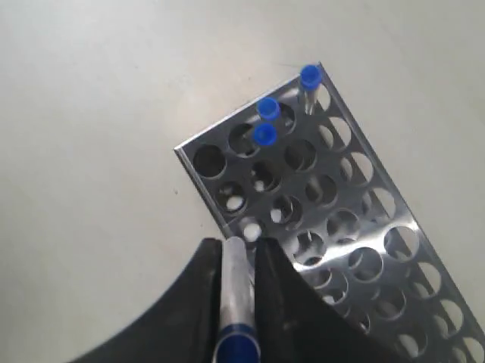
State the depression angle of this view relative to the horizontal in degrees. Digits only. 87
